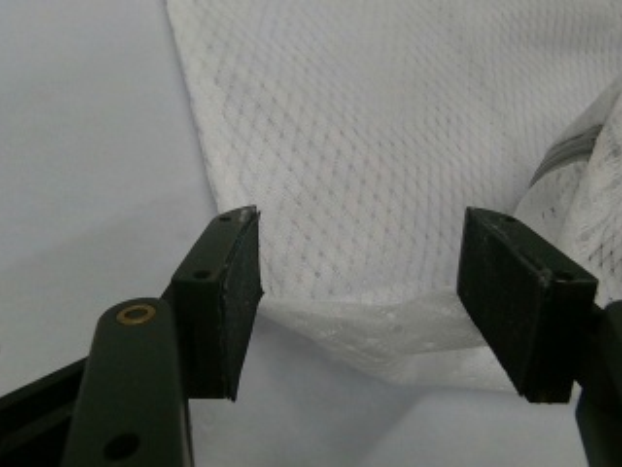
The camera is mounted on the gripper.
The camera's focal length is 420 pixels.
Query: Check whether the point at (380, 288) lies at a greater depth than the point at (12, 341). (Y/N)
Result: Y
Query: If I'm looking through this camera, how far away is the point at (119, 310), in millimetres?
Result: 71
Query: Quick one: depth of the point at (47, 187), in millimetres?
Result: 133
Query: Please report the distance between the lens and the point at (263, 448). [millimetres]
Result: 122
